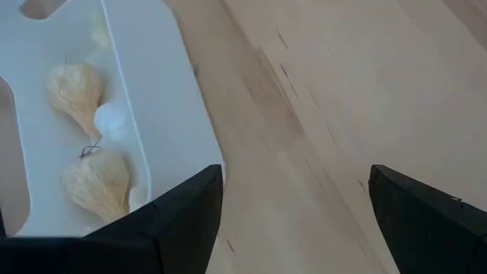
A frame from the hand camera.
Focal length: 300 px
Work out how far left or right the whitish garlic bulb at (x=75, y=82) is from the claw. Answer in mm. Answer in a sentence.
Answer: The TCP must translate sideways to align with the whitish garlic bulb at (x=75, y=82), by 168 mm left.
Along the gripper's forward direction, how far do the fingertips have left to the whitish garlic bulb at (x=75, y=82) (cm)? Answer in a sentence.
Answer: Only counting the approach direction, the whitish garlic bulb at (x=75, y=82) is forward of the fingertip plane by 13.4 cm.
